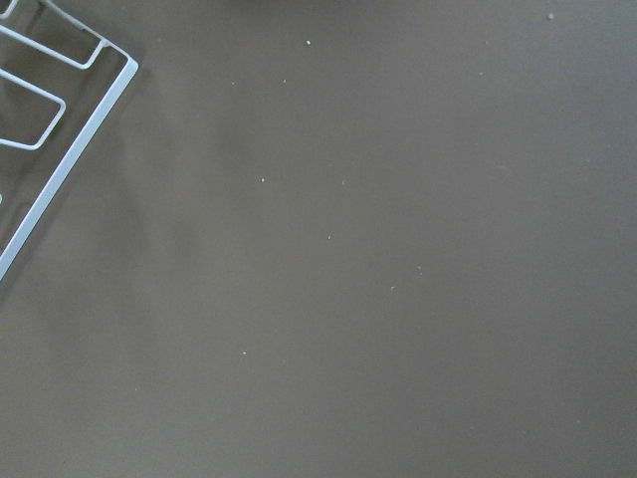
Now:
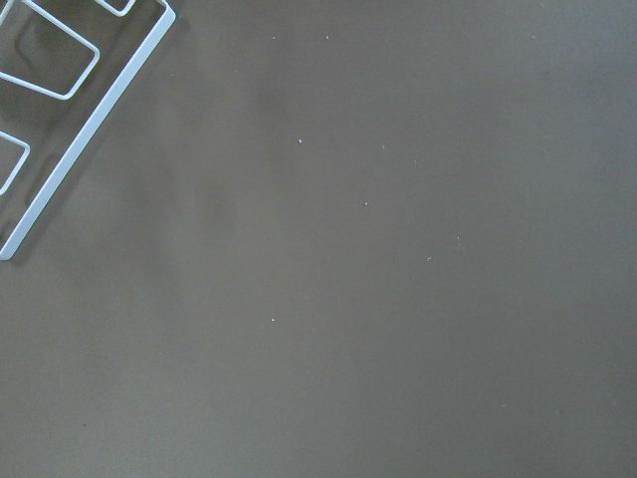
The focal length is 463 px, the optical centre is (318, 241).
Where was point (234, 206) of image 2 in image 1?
[201, 245]
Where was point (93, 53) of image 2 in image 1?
[58, 105]
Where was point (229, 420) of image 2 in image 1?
[205, 454]
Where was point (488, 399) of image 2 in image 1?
[454, 422]
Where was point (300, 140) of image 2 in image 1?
[263, 179]
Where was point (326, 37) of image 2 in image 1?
[284, 80]
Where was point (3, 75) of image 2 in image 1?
out of view
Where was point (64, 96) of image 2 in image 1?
[32, 146]
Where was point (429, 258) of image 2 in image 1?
[391, 288]
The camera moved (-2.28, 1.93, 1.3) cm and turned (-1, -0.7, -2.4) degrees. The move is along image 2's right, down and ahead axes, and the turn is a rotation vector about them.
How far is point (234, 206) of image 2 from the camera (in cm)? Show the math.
In image 1: (201, 245)
Lens distortion: small
With the camera's turn undone = (201, 245) rotated by (1, 0.7, 2.4) degrees = (207, 232)
Shift in x = 207 − 234 = -27 px
Pixels from centre = 207 − 318 = -111 px
Depth = (focal length × move right − pixels from centre × move ahead) ÷ shift = (463 × (-2.28) − (-111) × 1.3) ÷ (-27) = (-1055.64 − (-144.3)) ÷ (-27) = -911.34 ÷ (-27) = 33.8 cm
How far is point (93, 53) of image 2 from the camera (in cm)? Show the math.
In image 1: (58, 105)
Lens distortion: small
With the camera's turn undone = (58, 105) rotated by (1, 0.7, 2.4) degrees = (70, 86)
Shift in y = 86 − 53 = 33 px
Pixels from centre = 86 − 241 = -155 px
Depth = (focal length × move down − pixels from centre × move ahead) ÷ shift = (463 × 1.93 − (-155) × 1.3) ÷ 33 = (893.59 − (-201.5)) ÷ 33 = 1095.09 ÷ 33 = 33.2 cm
